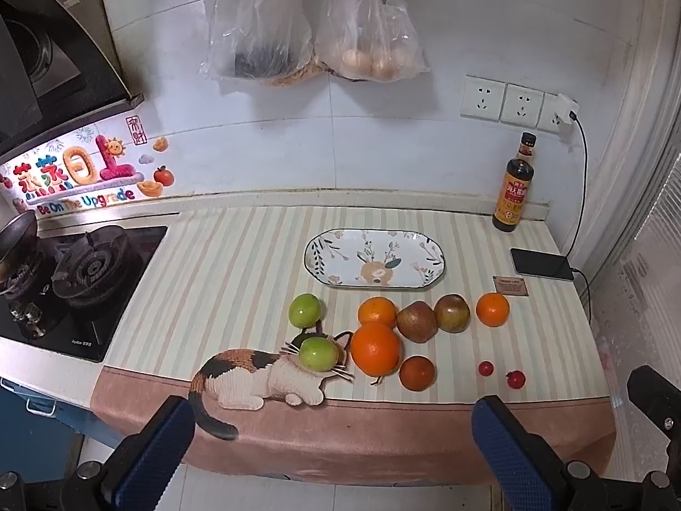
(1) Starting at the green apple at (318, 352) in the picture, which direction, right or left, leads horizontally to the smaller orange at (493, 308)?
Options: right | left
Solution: right
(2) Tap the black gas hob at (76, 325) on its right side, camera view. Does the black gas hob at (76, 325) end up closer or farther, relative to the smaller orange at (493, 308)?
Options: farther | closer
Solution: farther
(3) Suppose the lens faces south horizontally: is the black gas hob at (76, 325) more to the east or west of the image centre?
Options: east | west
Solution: east
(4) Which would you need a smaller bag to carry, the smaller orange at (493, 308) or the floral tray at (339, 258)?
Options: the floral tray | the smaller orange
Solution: the smaller orange
